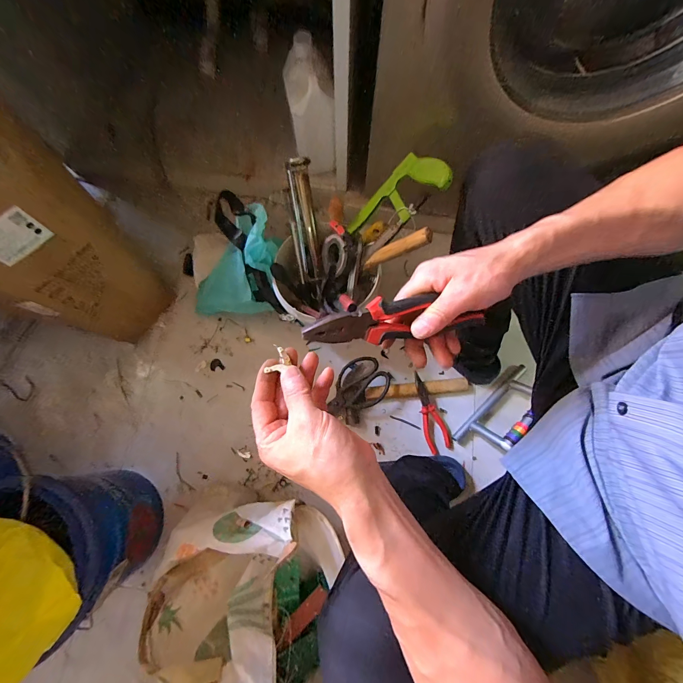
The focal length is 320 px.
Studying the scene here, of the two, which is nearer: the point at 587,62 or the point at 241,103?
the point at 587,62

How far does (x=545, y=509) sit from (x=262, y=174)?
921 mm

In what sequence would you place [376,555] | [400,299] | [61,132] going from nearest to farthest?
[376,555] < [400,299] < [61,132]

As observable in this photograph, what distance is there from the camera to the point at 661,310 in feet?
1.17

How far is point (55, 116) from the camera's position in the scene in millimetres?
625

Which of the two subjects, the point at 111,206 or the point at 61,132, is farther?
the point at 111,206

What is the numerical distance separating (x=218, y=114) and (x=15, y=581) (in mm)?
895

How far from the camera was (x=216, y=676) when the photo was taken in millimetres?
451

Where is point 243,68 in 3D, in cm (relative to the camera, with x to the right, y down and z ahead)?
(-20.6, -57.5, 66.7)

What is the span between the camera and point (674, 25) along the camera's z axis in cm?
45.0

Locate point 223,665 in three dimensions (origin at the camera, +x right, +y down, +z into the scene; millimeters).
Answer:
(-173, 476, 466)

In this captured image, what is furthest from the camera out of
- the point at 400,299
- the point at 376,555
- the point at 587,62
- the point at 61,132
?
the point at 61,132

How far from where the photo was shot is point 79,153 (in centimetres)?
68.0

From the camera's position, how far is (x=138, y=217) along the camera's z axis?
2.567ft

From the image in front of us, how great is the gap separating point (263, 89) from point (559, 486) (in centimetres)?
90.6

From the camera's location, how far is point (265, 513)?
515 millimetres

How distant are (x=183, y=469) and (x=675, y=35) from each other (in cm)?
115.5

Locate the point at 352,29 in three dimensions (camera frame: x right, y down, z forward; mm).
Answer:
(17, -475, 482)

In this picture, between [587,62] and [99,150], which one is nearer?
[587,62]

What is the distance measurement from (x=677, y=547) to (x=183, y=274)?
36.73 inches

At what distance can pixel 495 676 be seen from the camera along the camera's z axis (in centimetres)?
22.0

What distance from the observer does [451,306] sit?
0.29 meters

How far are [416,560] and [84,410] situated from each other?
81.6 cm
